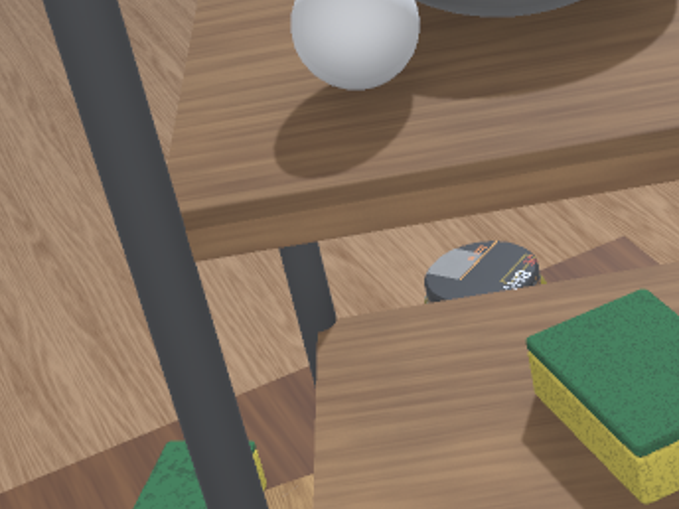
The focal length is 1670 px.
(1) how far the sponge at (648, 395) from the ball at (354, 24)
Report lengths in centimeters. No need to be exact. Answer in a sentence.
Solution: It comes to 24 centimetres.
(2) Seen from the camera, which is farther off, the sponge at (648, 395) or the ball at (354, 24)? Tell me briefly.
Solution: Looks like the sponge.
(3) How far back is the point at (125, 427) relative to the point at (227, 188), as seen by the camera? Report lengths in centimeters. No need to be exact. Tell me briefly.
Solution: 234 centimetres.
